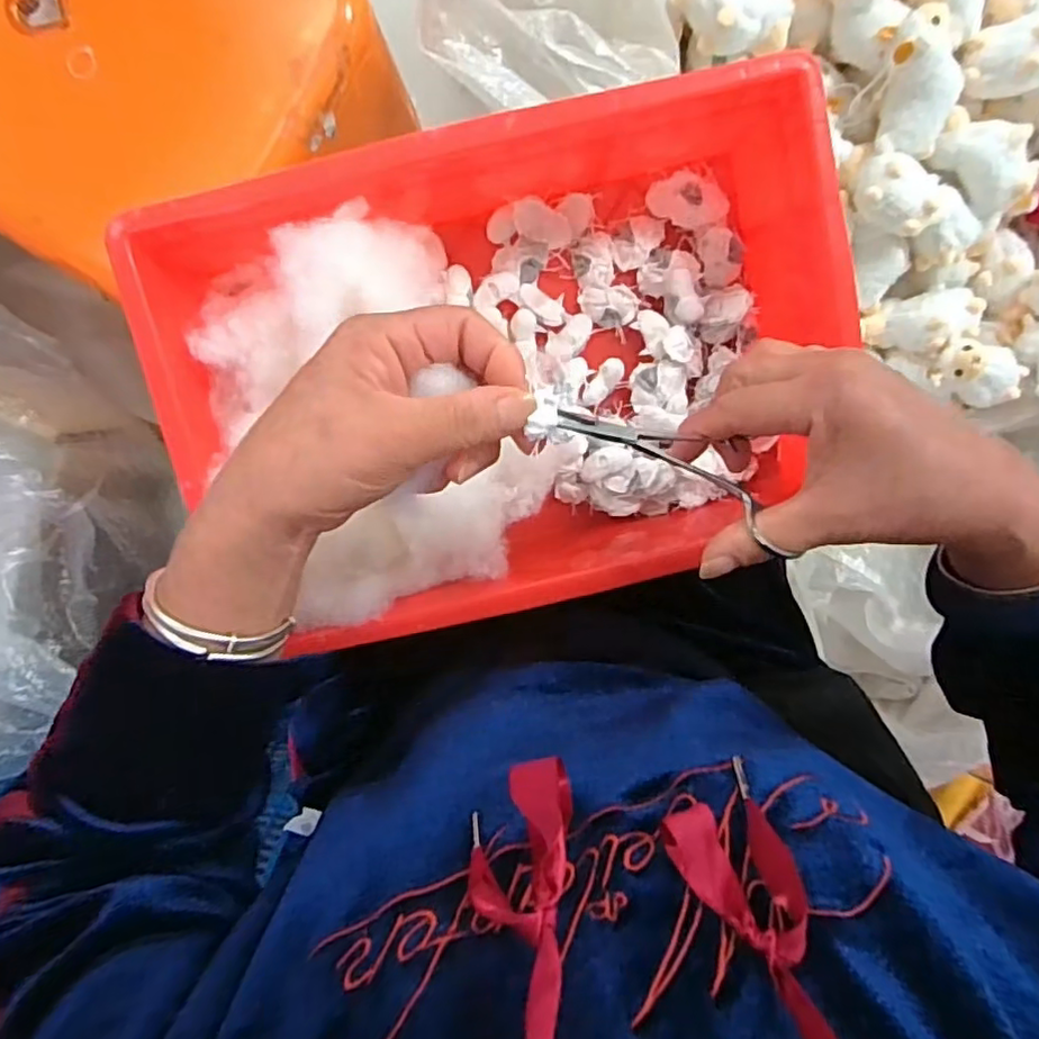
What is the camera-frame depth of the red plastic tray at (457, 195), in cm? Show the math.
Opposite edges: (164, 448), (856, 277)
Actual size across the line of sight ~ 41.4 cm
Apparent size = sqrt((856 - 164)**2 + (448 - 277)**2) = 713 px
Focal length ~ 680 px
Distance from the camera = focal length * actual size / apparent size = 680 * 41.4 / 713 = 39.5 cm
